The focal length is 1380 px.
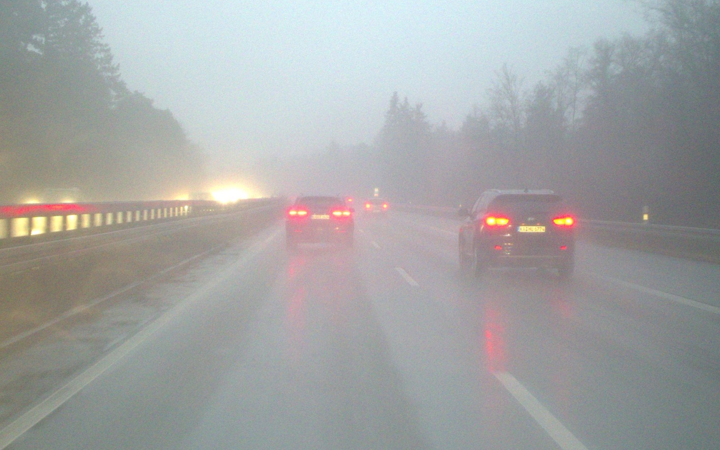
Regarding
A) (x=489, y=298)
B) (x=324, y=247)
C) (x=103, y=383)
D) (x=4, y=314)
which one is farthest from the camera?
(x=324, y=247)

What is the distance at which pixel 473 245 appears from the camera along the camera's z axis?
80.5 ft

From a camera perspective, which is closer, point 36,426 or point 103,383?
point 36,426

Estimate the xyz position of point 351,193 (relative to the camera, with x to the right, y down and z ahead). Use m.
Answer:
(-0.22, -0.84, 36.65)

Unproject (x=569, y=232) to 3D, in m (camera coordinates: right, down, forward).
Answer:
(3.70, 0.13, 24.44)

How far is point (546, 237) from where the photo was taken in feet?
80.0

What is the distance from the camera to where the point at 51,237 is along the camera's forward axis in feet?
66.2

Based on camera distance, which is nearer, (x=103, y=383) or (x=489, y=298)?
(x=103, y=383)

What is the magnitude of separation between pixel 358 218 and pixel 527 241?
41.0ft

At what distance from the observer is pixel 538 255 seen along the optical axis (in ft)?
80.3

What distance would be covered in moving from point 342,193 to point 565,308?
42.9ft

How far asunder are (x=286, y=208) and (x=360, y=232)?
2036 millimetres

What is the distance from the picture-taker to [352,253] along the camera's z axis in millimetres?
36568

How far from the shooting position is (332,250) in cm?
3649

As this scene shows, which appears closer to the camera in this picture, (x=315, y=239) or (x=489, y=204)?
(x=489, y=204)

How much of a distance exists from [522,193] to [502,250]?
1.06 metres

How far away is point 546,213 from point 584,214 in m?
0.67

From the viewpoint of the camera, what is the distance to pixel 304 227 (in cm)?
3649

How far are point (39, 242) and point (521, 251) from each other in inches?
346

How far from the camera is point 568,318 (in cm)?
2432

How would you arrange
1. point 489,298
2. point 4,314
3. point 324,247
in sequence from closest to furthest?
point 4,314 < point 489,298 < point 324,247

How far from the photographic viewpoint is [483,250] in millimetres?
24505

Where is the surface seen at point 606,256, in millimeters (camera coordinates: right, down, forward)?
(4314, 547, 24259)
